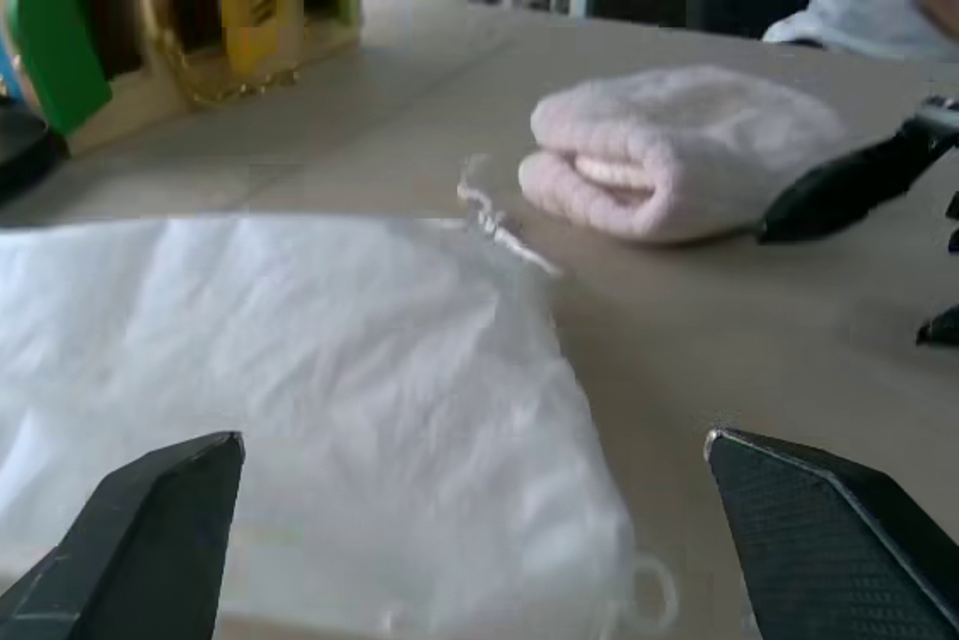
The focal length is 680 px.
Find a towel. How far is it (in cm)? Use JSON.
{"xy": [680, 154], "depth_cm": 29.1}
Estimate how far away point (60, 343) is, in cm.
20.4
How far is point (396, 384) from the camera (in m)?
0.188
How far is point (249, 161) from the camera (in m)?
0.390
